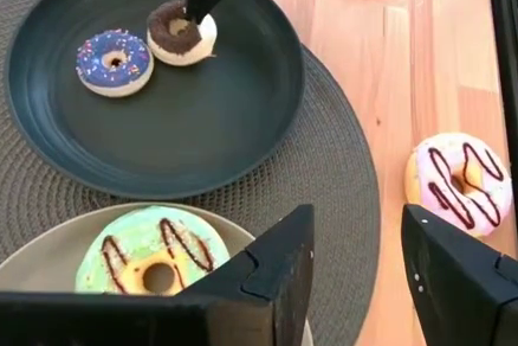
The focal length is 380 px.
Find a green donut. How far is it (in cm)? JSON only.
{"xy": [153, 254], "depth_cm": 21.3}
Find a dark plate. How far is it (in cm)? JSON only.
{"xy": [206, 117], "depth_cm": 28.4}
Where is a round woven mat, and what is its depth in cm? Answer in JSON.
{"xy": [336, 212], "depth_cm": 28.3}
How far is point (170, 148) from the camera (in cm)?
26.9
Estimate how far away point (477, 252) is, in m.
0.075
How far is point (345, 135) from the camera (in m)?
0.309
